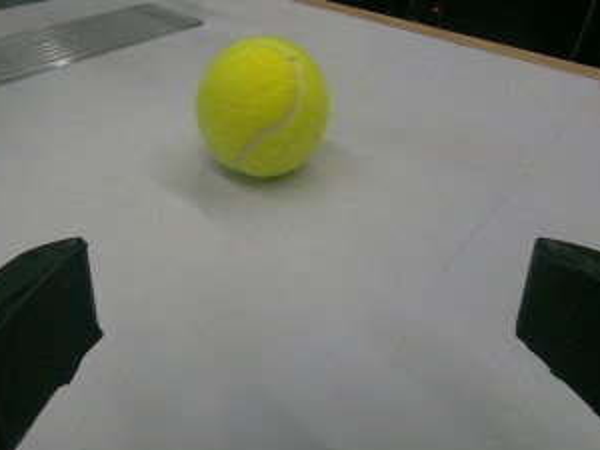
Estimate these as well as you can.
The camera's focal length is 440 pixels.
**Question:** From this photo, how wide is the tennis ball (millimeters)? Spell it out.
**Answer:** sixty-two millimetres

